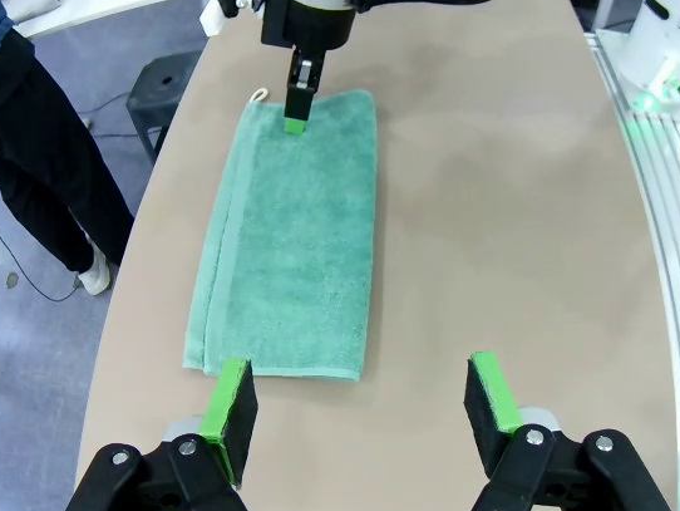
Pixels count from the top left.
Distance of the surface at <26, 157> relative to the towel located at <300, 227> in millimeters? 788
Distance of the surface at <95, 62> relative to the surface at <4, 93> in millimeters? 1801
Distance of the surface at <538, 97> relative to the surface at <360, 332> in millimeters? 383
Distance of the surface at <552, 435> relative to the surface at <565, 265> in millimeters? 375
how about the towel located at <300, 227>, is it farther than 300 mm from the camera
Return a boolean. true
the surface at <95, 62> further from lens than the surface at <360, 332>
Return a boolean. true
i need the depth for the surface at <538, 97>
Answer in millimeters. 527
